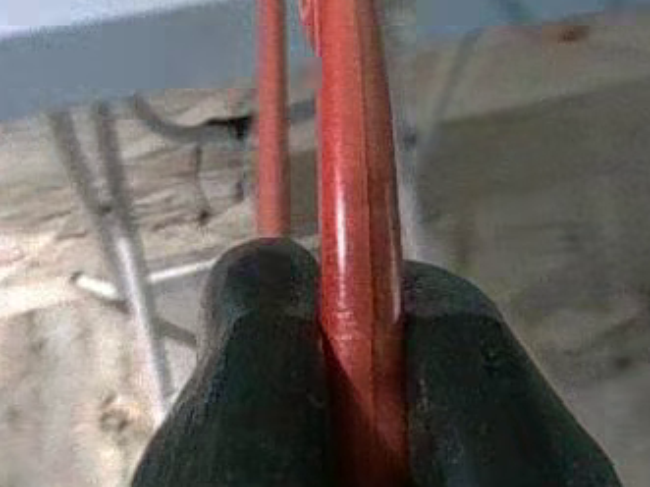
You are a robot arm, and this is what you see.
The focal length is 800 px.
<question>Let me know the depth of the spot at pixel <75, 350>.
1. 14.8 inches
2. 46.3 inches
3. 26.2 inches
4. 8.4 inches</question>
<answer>2</answer>
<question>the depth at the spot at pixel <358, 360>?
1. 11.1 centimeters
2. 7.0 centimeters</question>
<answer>2</answer>
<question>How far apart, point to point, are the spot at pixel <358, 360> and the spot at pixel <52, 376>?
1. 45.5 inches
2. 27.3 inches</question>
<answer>1</answer>
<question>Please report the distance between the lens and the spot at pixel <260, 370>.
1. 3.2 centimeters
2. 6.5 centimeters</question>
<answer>2</answer>
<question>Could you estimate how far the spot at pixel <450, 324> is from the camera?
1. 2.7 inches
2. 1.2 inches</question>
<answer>1</answer>
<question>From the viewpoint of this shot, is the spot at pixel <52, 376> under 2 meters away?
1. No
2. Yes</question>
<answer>2</answer>
